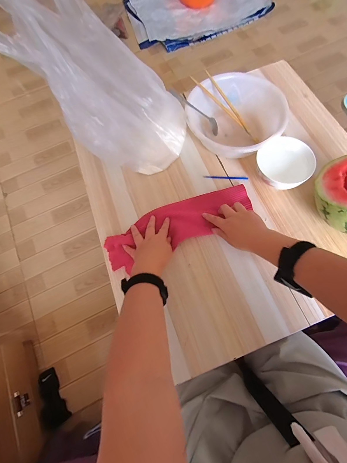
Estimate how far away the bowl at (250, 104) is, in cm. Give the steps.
Opposite edges: (185, 112), (289, 112)
Physical size across the view: about 26.8 cm
Size in the image = 289 - 185 = 104 px
Focal length: about 230 px
Depth = focal length * physical size / size in the image = 230 * 26.8 / 104 = 59.3 cm
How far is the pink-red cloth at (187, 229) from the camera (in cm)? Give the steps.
Opposite edges: (108, 258), (246, 191)
Physical size across the view: about 35.7 cm
Size in the image = sqrt((246 - 108)^2 + (258 - 191)^2) = 153 px
Depth = focal length * physical size / size in the image = 230 * 35.7 / 153 = 53.7 cm
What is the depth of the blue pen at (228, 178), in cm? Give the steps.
Opposite edges: (203, 177), (248, 178)
Physical size across the view: about 11.4 cm
Size in the image = sqrt((248 - 203)^2 + (178 - 177)^2) = 45 px
Depth = focal length * physical size / size in the image = 230 * 11.4 / 45 = 58.3 cm
